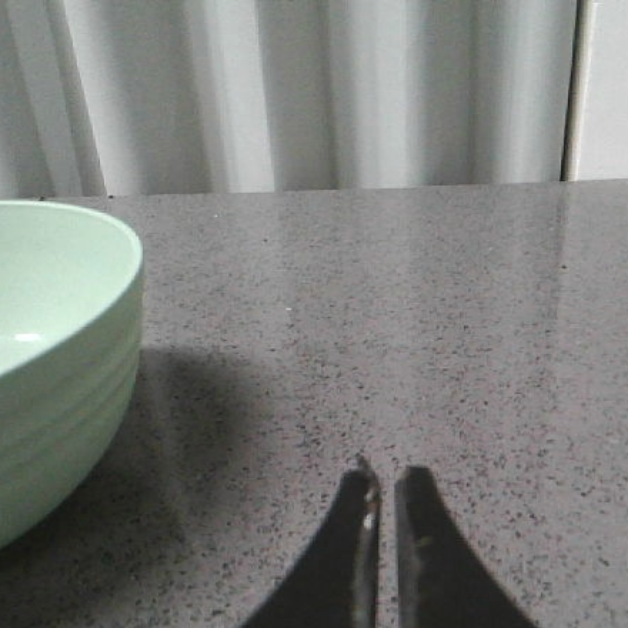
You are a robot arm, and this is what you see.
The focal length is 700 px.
How much more forward travel do the fingers need to be level with the green bowl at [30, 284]? Roughly is fine. Answer: About 223 millimetres.
Gripper needs to go left or right to reach the green bowl? Answer: Left.
